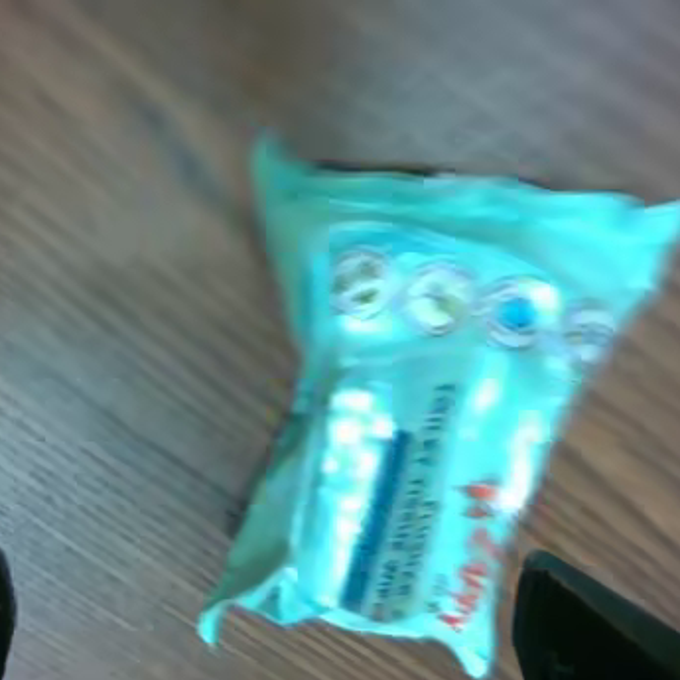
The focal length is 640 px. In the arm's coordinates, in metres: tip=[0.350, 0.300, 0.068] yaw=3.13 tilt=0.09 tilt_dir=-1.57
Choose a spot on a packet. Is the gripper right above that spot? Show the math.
Packet: pixel (444, 395)
Where the gripper would land: (262, 392)
Error right in the image ≈ 0.040 m
Error up in the image ≈ 0.008 m
Image right, in the arm's axes = (cos(yaw), sin(yaw)) = (cos(3.13), sin(3.13)) = (-1.000, 0.012)
Image up, in the arm's axes = (-sin(yaw), cos(yaw)) = (-0.012, -1.000)
Move = error right × image right + error up × image up = 0.040 × (-1.000, 0.012) + 0.008 × (-0.012, -1.000) = (-0.040, -0.008) m
New position = tip + move = (0.350, 0.300) + (-0.040, -0.008) = (0.310, 0.292) m
Length of the move = √((-0.040)² + (-0.008)²) = 0.041 m
Lined up (within 0.02 m)? 0.041 ≥ 0.02, so no
